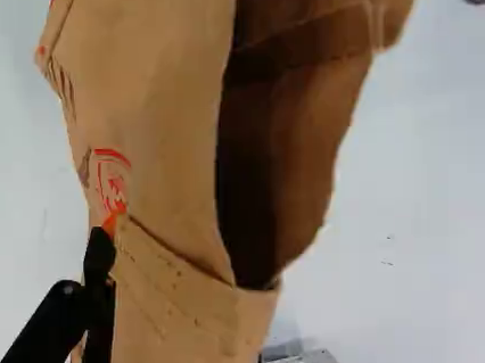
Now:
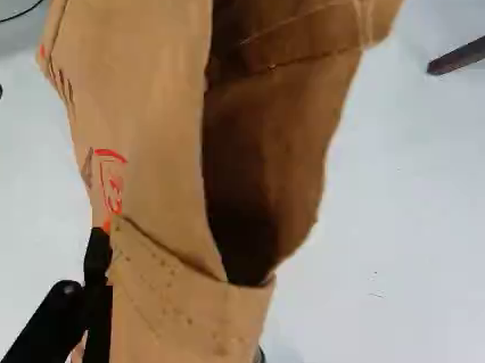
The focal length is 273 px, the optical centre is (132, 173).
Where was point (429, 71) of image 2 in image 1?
out of view
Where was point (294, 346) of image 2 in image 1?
[292, 320]
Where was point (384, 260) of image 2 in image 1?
[398, 224]
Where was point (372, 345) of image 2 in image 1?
[377, 316]
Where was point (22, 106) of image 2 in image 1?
out of view
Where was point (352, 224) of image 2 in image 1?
[367, 184]
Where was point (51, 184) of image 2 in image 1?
[6, 141]
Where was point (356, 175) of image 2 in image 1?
[377, 126]
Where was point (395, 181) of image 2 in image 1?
[420, 133]
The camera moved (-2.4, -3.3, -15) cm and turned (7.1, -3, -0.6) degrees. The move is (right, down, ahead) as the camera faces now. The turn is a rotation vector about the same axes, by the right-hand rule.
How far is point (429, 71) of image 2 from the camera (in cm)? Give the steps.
In image 1: out of view, so can't triangulate
Depth by eye ~ 73.1 cm
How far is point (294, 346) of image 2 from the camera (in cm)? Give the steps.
In image 1: (292, 320)
Lens distortion: small
Without the rotation = (292, 320) rotated by (-7.1, 3, 0.6) degrees = (324, 375)
Shift in x = 324 - 294 = 30 px
Pixels from centre = 324 - 132 = 192 px
Depth = (focal length * move right - pixels from centre * move ahead) / shift = (273 * (-2.4) - 192 * (-15)) / 30 = (-655.2 - (-2880)) / 30 = 2224.8 / 30 = 74.2 cm
